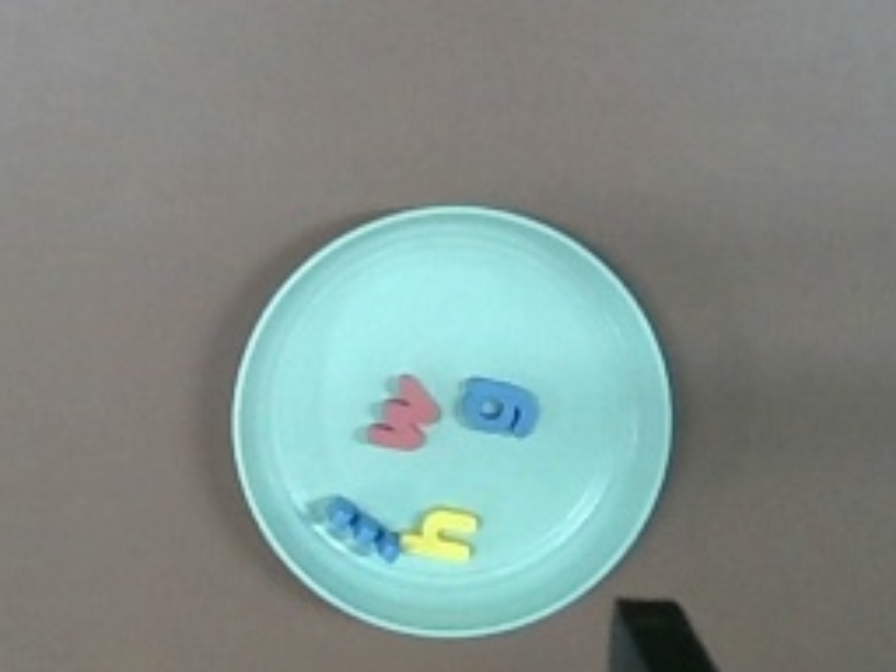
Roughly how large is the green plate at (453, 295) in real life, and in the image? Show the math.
Real span ≈ 19.7 cm
Edge pixels: (236, 421), (670, 421)
Span in the image = 670 − 236 = 434 px
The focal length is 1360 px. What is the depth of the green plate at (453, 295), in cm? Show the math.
Depth = focal length × real span ÷ span in the image = 1360 × 19.7 ÷ 434 = 61.7 cm
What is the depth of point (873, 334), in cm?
64.0
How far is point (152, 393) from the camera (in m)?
0.639
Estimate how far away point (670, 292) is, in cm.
63.8
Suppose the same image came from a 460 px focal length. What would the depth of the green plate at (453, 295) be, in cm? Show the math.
Depth = focal length × real span ÷ span in the image = 460 × 19.7 ÷ 434 = 20.9 cm
